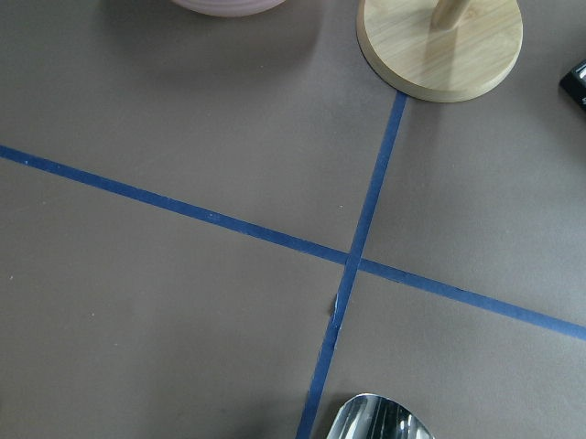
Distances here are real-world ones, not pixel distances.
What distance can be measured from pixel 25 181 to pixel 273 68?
234 millimetres

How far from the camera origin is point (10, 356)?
0.325 meters

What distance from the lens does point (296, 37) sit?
1.277 feet

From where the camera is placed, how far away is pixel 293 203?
1.168 feet

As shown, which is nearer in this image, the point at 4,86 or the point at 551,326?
the point at 551,326

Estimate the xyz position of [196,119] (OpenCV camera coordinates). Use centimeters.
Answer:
(-8.5, -8.6, 37.0)

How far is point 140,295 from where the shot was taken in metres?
0.337

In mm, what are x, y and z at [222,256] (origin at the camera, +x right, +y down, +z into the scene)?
(-58, 31, 345)

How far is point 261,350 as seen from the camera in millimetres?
330

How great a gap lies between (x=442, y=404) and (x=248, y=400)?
149 millimetres

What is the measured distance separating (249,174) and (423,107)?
0.166 metres

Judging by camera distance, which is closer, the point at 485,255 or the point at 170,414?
the point at 170,414

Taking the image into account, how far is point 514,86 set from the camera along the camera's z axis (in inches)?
15.09

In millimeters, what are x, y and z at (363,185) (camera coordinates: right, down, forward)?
(59, -28, 361)

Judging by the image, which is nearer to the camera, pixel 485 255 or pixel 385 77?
pixel 485 255

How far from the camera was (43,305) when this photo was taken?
33.4 centimetres

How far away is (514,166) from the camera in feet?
1.204

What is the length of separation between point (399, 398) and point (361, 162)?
0.631 ft

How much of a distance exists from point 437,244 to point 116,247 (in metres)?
0.263

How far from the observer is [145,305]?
33.6 cm

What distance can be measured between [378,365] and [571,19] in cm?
36.9
